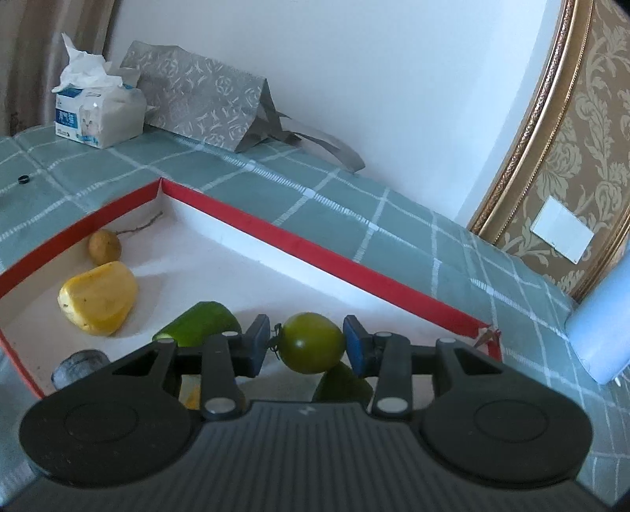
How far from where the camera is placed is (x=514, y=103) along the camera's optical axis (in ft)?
1.479

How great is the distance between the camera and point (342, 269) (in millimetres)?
222

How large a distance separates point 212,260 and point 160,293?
52mm

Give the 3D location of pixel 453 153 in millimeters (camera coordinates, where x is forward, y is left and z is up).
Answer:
(563, -325, 213)

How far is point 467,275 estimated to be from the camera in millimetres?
342

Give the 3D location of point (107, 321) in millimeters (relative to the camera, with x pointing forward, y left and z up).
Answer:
(134, 112, -40)

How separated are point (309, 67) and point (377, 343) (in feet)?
2.151

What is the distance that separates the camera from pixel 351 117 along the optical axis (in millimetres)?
605

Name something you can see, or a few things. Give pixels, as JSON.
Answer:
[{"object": "pale blue kettle", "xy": [602, 331]}]

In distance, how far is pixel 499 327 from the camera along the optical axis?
0.275 meters

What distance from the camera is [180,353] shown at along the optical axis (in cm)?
8.2

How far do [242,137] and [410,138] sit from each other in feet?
1.260

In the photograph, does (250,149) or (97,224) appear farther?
(250,149)

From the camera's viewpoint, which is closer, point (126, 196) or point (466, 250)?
point (126, 196)

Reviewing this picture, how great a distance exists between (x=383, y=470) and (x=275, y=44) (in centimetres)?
75.0

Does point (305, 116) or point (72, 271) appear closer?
point (72, 271)

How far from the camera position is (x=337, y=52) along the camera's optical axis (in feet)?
1.775

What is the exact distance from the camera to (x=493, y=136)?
1.679 ft
